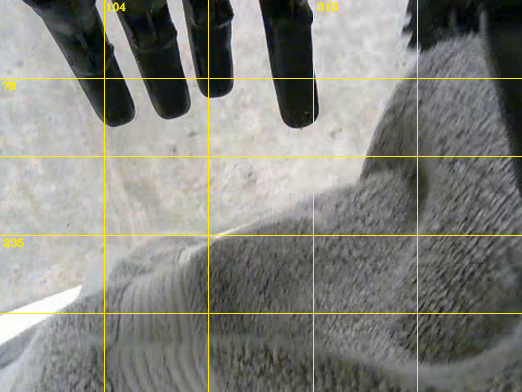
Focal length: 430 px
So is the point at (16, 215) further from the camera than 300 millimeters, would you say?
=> yes
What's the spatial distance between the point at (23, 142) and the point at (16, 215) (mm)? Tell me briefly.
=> My estimate is 97 millimeters.
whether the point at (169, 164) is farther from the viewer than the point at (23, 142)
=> yes
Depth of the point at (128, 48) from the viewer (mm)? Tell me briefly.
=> Its depth is about 660 millimeters.
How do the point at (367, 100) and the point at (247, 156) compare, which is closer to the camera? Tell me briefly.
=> It looks like the point at (247, 156) is nearer.
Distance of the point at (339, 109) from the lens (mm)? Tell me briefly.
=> 846 millimeters from the camera.
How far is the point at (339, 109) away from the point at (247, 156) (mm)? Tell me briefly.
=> Roughly 224 millimeters in a straight line.
